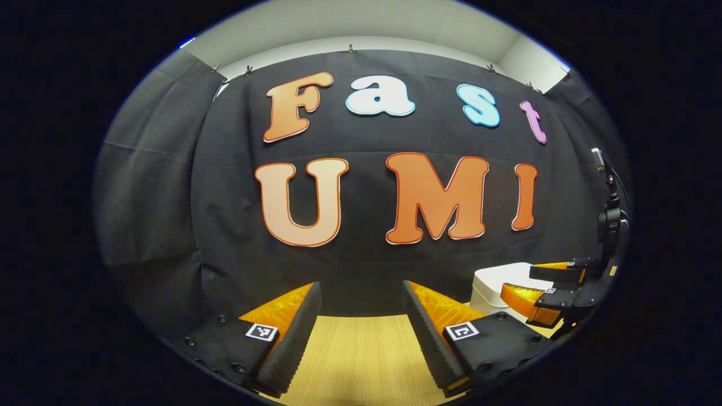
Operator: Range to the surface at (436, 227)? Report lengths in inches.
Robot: about 20.2 in
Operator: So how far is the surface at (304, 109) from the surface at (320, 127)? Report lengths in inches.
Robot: about 4.7 in
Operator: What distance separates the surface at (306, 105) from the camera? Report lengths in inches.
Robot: about 20.9 in
